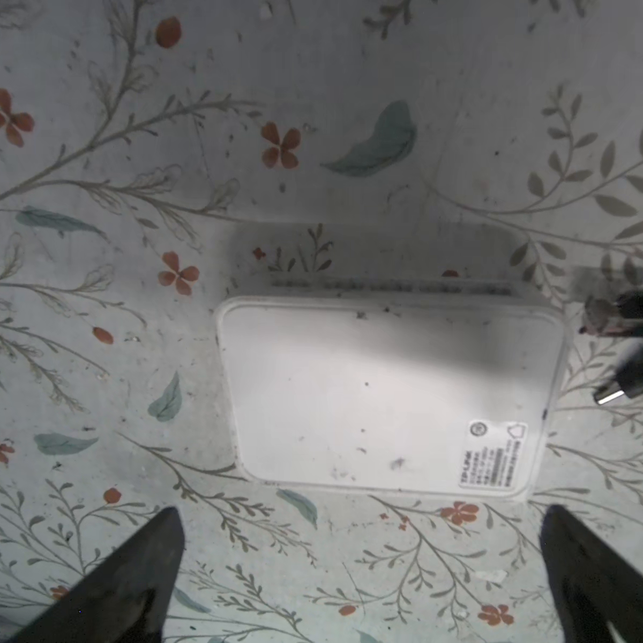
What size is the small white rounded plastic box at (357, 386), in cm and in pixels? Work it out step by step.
Real size ≈ 10.0 cm
Edge pixels: (225, 380), (553, 396)
Size in pixels = √((553 - 225)² + (396 - 380)²) = 328 px
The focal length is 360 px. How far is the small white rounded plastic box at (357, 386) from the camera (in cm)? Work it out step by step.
Depth = focal length × real size / size in pixels = 360 × 10.0 / 328 = 11.0 cm
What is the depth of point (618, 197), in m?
0.105
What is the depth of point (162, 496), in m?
0.171
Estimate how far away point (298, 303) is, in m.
0.102
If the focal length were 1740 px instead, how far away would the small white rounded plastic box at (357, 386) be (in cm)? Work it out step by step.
Depth = focal length × real size / size in pixels = 1740 × 10.0 / 328 = 53.0 cm
